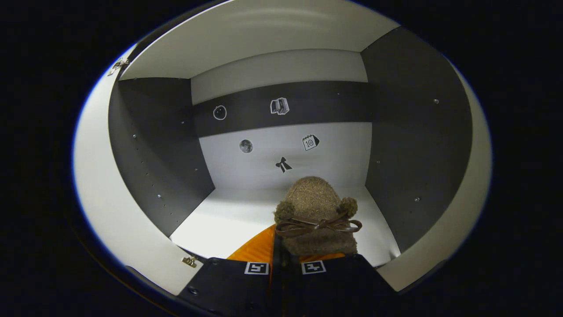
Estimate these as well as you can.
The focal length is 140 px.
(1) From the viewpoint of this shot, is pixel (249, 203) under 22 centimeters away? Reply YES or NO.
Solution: NO.
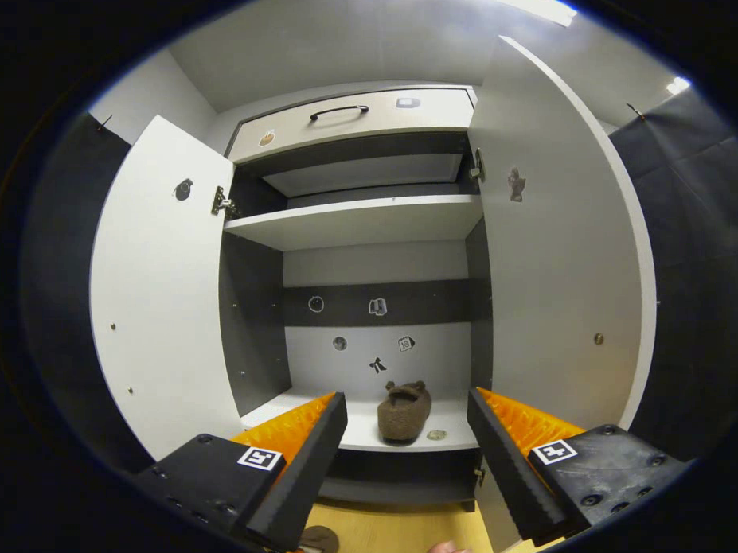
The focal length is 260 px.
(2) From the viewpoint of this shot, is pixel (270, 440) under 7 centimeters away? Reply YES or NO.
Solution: NO.
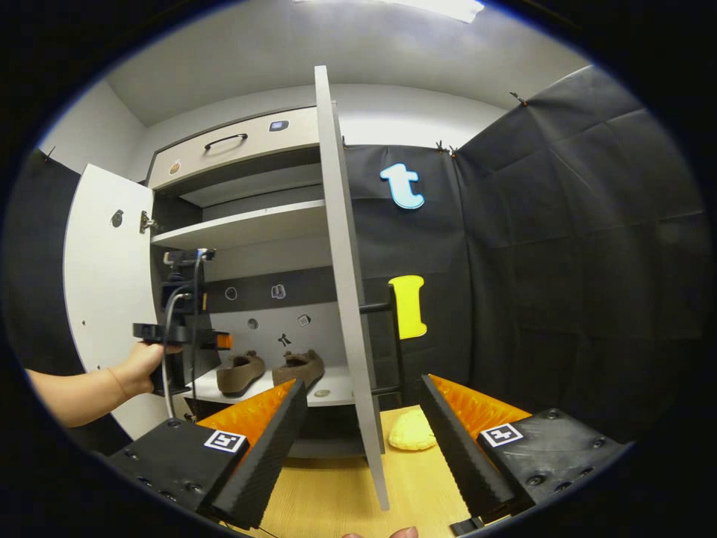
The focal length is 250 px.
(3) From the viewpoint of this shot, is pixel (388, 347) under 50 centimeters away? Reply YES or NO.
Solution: NO.
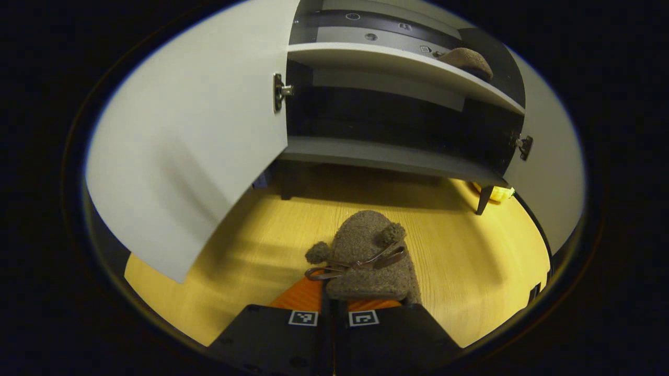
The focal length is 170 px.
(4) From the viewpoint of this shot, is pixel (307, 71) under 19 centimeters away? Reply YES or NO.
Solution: NO.
